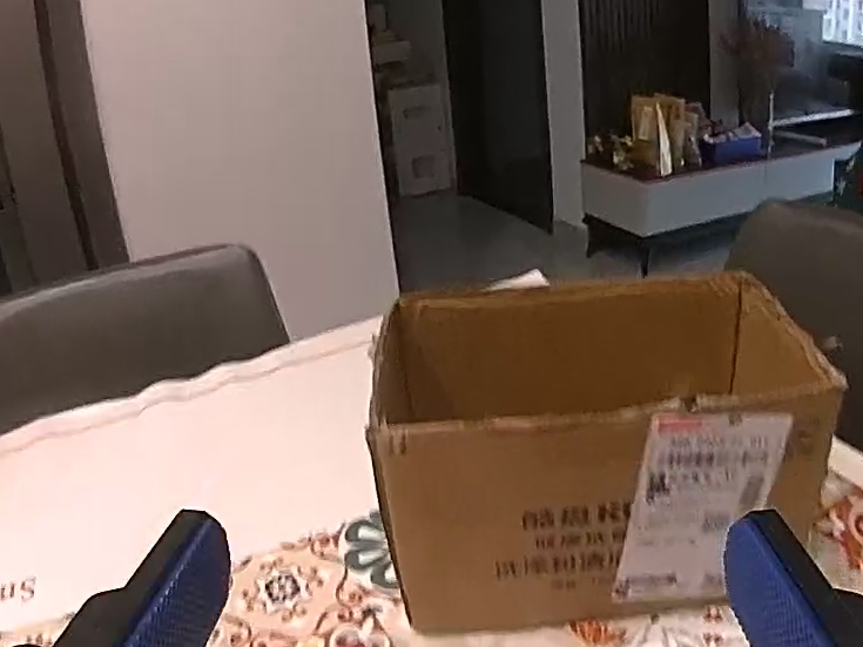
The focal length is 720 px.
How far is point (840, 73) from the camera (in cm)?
314.4
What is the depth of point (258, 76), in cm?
137.8
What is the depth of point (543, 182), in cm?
316.7
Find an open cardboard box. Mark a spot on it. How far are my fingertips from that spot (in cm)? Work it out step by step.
Where the fingertips would meet: at (474, 513), depth ≈ 13.1 cm
Open cardboard box: at (579, 464), depth ≈ 33.2 cm
Ahead = object depth - fingertip depth = 33.2 - 13.1 = 20.1 cm
Right of the fingertips ≈ 4.9 cm
Down from the fingertips ≈ 3.0 cm
Total distance = √(ahead² + right² + down²) = √(20.1² + 4.9² + 3.0²) = 20.9 cm
